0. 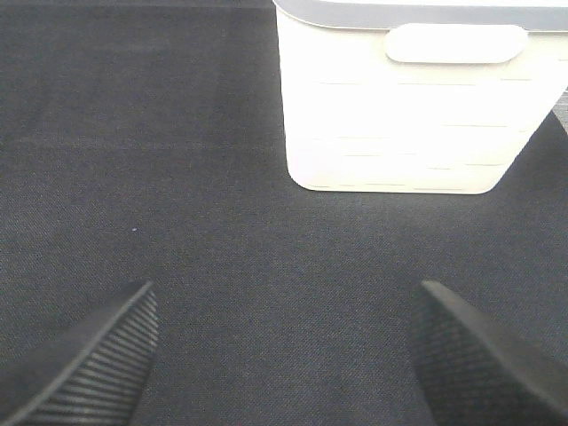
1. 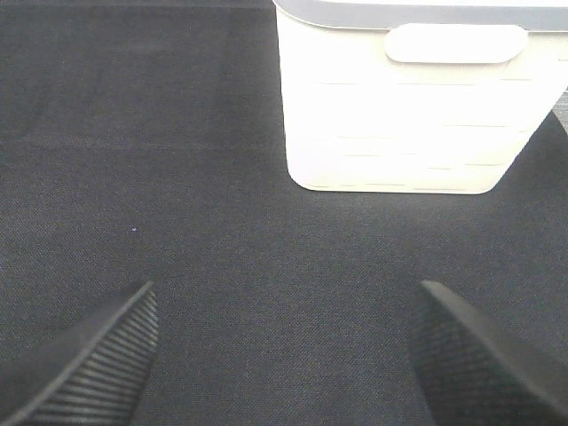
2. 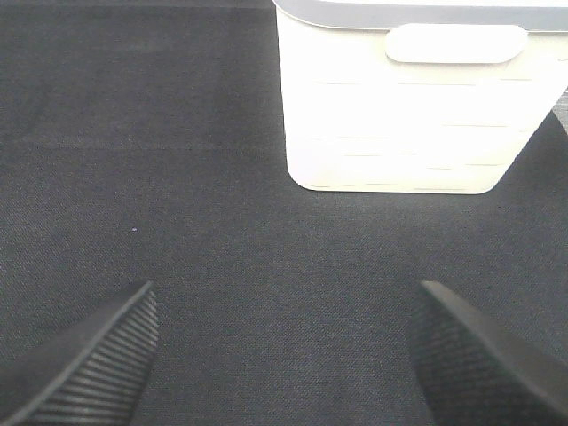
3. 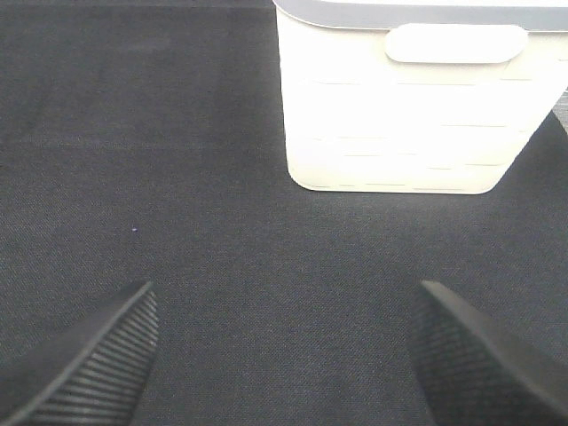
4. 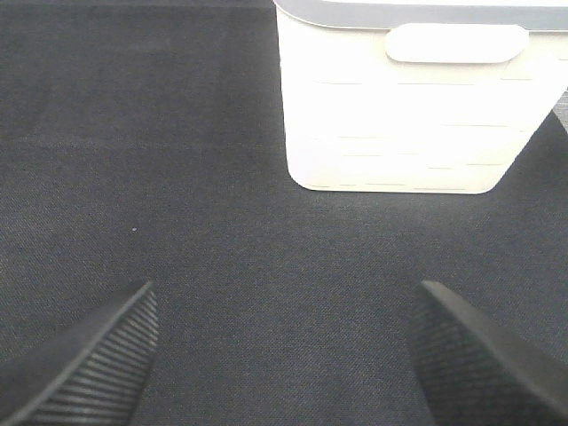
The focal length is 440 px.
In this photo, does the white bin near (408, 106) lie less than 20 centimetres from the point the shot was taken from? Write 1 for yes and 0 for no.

0

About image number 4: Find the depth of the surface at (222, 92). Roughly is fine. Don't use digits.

fifty-five centimetres

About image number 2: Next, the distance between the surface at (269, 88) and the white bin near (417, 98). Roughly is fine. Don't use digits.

twenty-six centimetres

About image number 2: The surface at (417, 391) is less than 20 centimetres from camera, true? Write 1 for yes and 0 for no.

0

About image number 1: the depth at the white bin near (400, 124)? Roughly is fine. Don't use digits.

thirty-six centimetres

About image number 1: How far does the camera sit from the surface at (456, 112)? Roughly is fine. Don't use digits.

thirty-five centimetres

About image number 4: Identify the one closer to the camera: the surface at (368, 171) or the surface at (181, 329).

the surface at (181, 329)

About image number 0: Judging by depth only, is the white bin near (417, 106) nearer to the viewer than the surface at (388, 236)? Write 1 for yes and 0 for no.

1

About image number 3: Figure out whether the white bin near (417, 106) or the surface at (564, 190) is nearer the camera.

the white bin near (417, 106)

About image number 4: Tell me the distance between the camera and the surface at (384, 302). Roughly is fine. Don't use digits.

thirty-eight centimetres

